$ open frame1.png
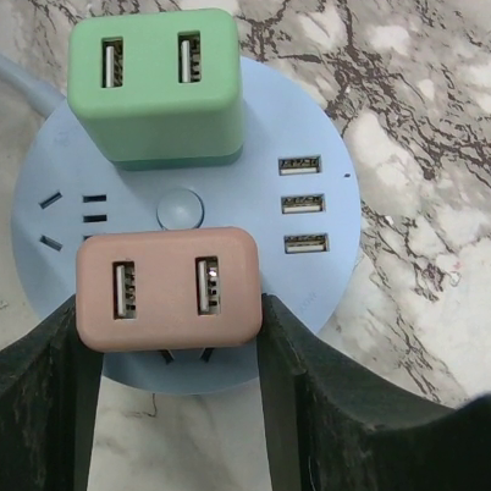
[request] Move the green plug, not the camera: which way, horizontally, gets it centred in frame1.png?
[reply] right
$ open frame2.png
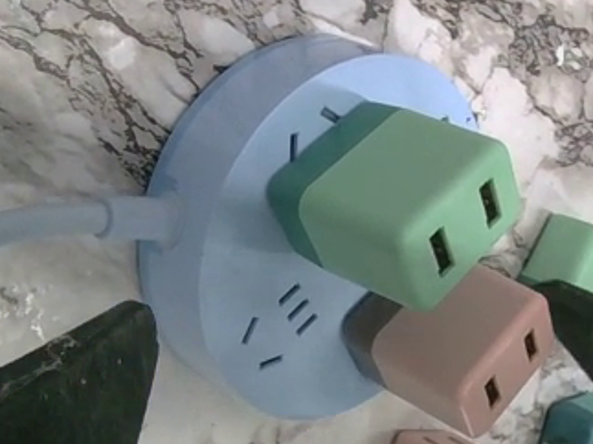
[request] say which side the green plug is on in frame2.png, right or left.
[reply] right
